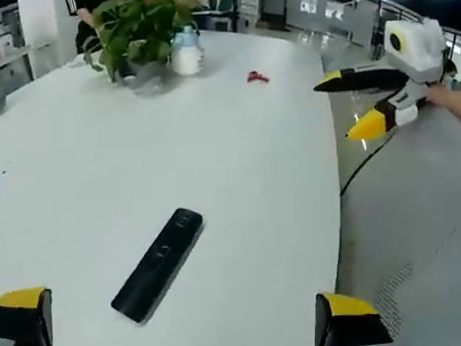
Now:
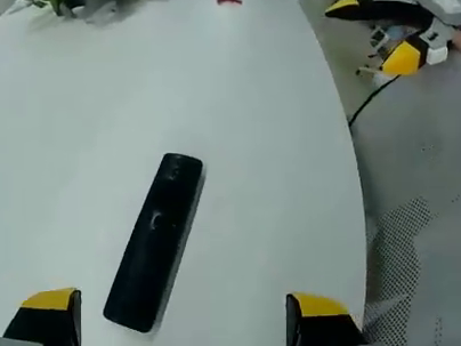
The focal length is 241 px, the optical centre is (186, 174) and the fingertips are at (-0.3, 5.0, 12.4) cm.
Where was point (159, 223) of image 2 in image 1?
[165, 252]
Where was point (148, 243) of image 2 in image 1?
[154, 264]
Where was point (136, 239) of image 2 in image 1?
[146, 260]
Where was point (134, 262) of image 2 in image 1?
[141, 274]
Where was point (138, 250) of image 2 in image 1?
[146, 267]
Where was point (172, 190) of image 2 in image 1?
[178, 233]
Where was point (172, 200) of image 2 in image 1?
[177, 239]
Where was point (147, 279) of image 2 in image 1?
[148, 286]
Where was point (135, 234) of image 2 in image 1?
[146, 257]
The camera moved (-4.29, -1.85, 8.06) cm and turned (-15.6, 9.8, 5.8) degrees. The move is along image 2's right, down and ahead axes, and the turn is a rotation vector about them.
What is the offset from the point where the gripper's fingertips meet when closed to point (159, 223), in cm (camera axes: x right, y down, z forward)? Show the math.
In image 1: (165, 252)
Lens distortion: too large to triangulate
Estimated depth ≈ 18.2 cm
Right of the camera = (x - centre x) × depth / focal length = (159 - 186) × 18.2 / 241 = -2.0 cm
Down from the camera = (y - centre y) × depth / focal length = (223 - 174) × 18.2 / 241 = 3.7 cm
Offset = (right, down, depth) - fingertips = (-2.0, 3.7, 18.2) - (-0.3, 5.0, 12.4) = (-1.7, -1.3, 5.8) cm
Is that point where the fingertips would close? no
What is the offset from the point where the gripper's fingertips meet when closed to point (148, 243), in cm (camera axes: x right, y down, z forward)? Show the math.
In image 1: (154, 264)
Lens distortion: too large to triangulate
Estimated depth ≈ 17.4 cm
Right of the camera ≈ -2.8 cm
Down from the camera ≈ 5.2 cm
Offset = (right, down, depth) - fingertips = (-2.8, 5.2, 17.4) - (-0.3, 5.0, 12.4) = (-2.5, 0.2, 5.0) cm
Is that point where the fingertips would close? no
